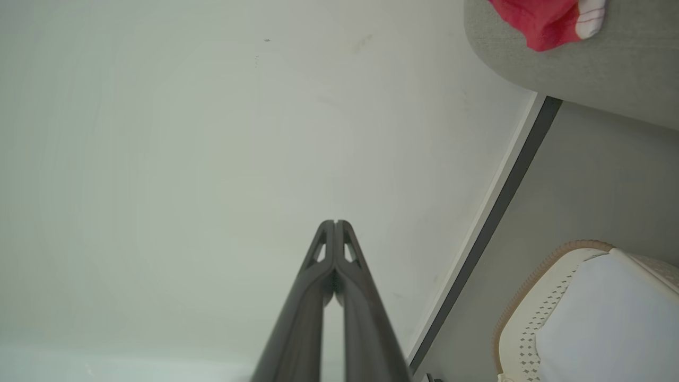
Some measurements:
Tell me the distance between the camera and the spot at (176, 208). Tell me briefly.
23 inches or so.
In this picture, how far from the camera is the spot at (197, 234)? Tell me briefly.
Estimated at 25 inches.
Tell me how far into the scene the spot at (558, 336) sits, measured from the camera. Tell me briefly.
Maybe 16 inches.
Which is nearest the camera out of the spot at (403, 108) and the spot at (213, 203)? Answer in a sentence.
Pretty sure it's the spot at (403, 108).
